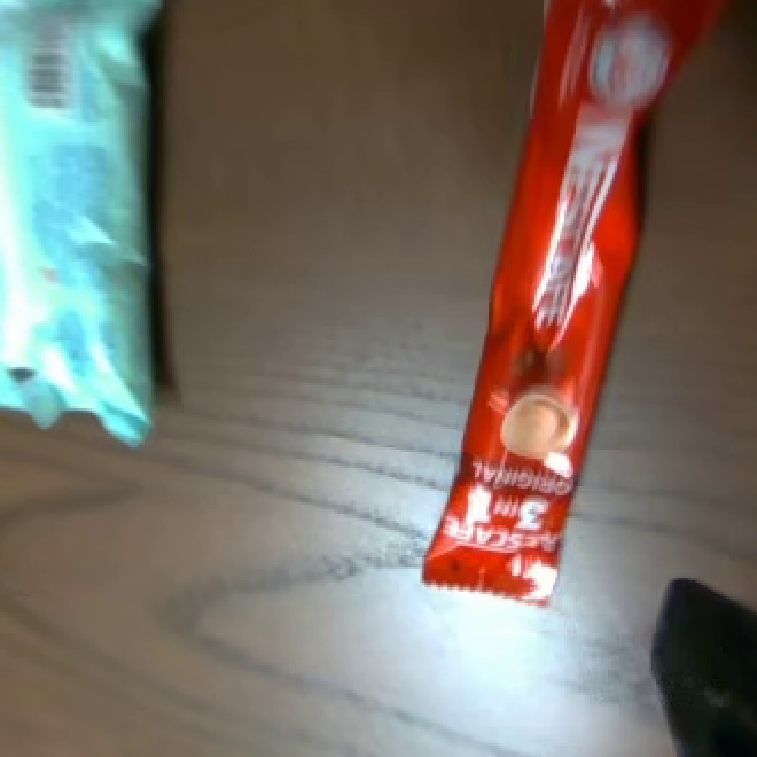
If you faced the camera, which of your ears, left or right, would be nearer to the red packet @ (x=627, y=19)?
left
If the blue-green packet @ (x=26, y=67) and the red packet @ (x=627, y=19) traded places in a tray, with the red packet @ (x=627, y=19) moving to where the blue-green packet @ (x=26, y=67) is, which way in the image would the red packet @ (x=627, y=19) move, right or left?
left
Which way does the blue-green packet @ (x=26, y=67) travel if it's shoved inward, toward the photo's middle, left or right?
right
